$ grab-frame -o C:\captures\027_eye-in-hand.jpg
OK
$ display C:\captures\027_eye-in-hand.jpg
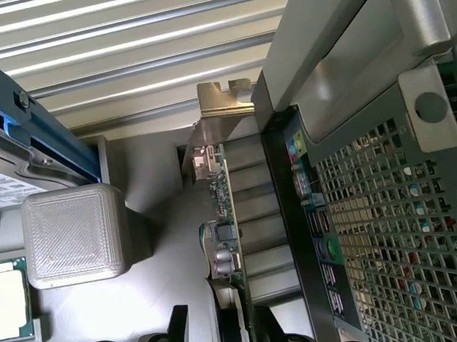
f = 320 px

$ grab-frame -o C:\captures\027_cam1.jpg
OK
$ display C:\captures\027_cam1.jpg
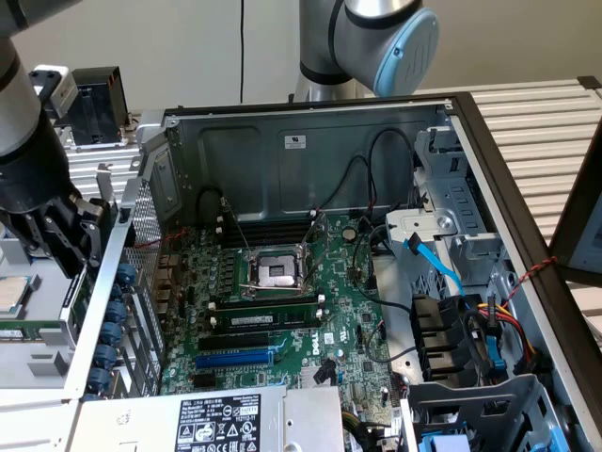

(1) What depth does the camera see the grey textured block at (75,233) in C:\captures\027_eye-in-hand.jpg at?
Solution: Around 97 mm.
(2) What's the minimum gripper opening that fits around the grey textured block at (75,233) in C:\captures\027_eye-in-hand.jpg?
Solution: I'd put it at 32 mm.
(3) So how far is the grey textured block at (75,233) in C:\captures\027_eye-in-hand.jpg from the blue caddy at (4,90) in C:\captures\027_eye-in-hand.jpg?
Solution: Straight line: 58 mm.
